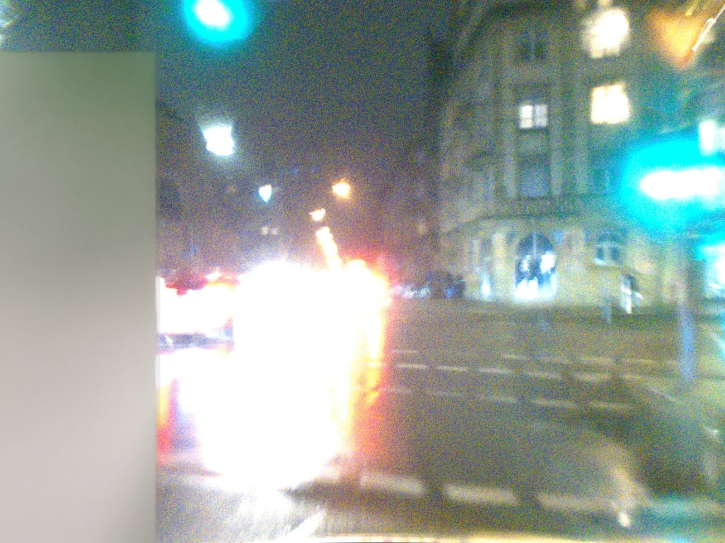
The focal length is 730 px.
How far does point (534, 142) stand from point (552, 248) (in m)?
5.70

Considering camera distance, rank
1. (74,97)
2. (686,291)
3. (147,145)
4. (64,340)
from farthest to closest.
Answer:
1. (147,145)
2. (74,97)
3. (686,291)
4. (64,340)

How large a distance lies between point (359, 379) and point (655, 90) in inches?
206

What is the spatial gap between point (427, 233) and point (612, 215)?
27244 millimetres

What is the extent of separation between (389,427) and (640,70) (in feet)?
18.3

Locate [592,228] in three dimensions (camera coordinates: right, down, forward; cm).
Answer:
(1233, -218, 3893)

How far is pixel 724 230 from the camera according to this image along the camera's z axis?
37.0 meters

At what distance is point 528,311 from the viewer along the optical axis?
4031 centimetres

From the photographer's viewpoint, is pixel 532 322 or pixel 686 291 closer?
pixel 686 291

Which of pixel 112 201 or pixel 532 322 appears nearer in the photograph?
pixel 532 322

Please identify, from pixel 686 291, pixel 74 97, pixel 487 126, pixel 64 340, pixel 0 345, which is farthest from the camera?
pixel 74 97

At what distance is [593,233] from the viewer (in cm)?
3883

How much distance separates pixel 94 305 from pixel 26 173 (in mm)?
66846

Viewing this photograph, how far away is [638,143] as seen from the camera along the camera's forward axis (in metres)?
37.9

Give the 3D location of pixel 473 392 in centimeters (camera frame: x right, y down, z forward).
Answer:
(135, 139, 884)

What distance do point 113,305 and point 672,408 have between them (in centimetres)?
687

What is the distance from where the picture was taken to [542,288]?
40.2 metres

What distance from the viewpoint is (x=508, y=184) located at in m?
40.7

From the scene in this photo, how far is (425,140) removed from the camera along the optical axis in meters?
64.6

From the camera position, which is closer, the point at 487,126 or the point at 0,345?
the point at 0,345

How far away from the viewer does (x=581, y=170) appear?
3914 centimetres

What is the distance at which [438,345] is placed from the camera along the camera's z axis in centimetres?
1352

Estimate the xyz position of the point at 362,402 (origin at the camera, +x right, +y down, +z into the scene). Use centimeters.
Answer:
(0, 133, 781)
